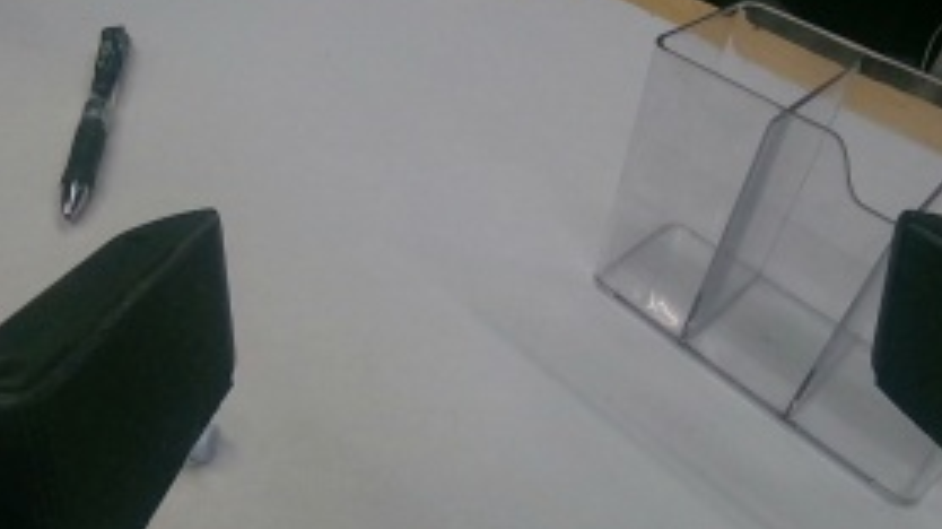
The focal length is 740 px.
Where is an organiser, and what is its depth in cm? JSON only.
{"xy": [801, 140], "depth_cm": 19.7}
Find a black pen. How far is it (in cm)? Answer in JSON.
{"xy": [83, 167], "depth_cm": 28.8}
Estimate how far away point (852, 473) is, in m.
0.23
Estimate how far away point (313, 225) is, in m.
0.29
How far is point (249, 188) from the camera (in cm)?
30.2
